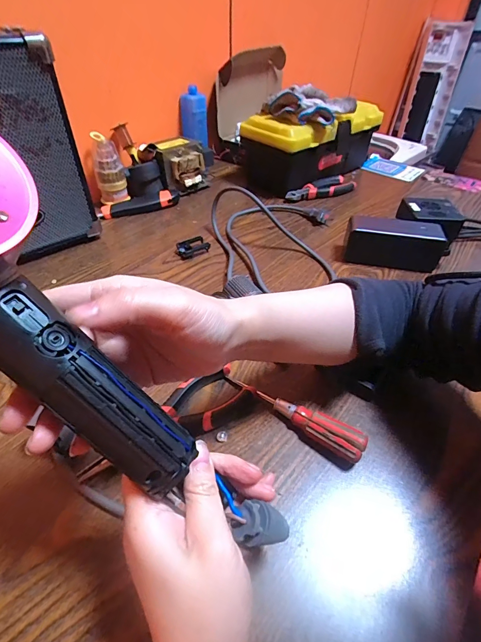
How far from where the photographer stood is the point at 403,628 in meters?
0.213

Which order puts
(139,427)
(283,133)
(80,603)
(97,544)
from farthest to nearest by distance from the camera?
1. (283,133)
2. (97,544)
3. (80,603)
4. (139,427)

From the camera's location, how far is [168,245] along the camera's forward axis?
53.0 cm

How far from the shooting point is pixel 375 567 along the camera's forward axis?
0.238 metres

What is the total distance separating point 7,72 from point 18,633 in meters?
0.492

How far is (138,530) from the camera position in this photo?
15.9 cm

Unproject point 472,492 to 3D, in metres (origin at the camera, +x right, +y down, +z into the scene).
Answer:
(0.186, 0.137, 0.273)

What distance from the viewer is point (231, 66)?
26.85 inches

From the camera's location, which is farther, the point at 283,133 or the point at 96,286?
the point at 283,133

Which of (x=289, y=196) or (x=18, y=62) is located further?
(x=289, y=196)

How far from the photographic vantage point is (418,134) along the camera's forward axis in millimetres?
1306

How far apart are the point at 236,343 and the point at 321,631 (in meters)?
0.187

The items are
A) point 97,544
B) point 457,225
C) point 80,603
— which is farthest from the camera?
point 457,225

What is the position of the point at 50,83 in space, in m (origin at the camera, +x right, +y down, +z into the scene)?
(-0.218, -0.273, 0.391)

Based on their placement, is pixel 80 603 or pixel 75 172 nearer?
pixel 80 603

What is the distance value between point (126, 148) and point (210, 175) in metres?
0.196

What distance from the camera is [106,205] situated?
0.592 m

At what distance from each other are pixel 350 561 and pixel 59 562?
0.202m

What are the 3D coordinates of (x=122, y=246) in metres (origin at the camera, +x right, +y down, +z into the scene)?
(-0.183, -0.116, 0.527)

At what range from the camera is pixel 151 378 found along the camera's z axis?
8.31 inches

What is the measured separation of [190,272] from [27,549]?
1.130 ft

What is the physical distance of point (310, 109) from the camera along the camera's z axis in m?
0.576

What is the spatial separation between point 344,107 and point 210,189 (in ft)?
0.925
